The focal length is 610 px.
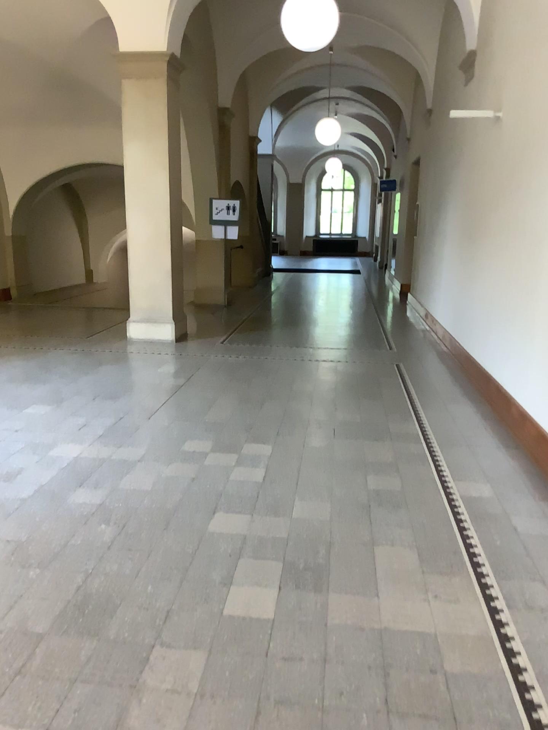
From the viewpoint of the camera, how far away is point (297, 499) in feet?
10.9

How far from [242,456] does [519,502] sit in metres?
1.66

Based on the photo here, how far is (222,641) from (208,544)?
0.67 m

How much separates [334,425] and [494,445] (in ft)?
3.73

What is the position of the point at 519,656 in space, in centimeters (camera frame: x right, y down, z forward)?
(86, 105, 212)

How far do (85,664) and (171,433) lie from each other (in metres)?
2.29

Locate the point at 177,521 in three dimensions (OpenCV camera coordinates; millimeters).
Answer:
(-477, 822, 3020)

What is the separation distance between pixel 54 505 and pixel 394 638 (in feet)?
6.17

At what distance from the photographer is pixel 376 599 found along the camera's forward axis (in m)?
2.45

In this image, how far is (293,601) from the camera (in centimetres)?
242

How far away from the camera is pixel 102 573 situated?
257 centimetres

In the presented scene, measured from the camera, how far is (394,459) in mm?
3938

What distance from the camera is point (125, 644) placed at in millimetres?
2141

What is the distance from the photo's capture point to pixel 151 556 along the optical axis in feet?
8.89

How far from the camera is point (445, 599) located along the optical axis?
96.9 inches

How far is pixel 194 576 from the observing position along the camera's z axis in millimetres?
2570

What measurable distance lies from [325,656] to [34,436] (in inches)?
110

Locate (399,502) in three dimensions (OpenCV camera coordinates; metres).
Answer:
(0.69, 0.79, 3.32)
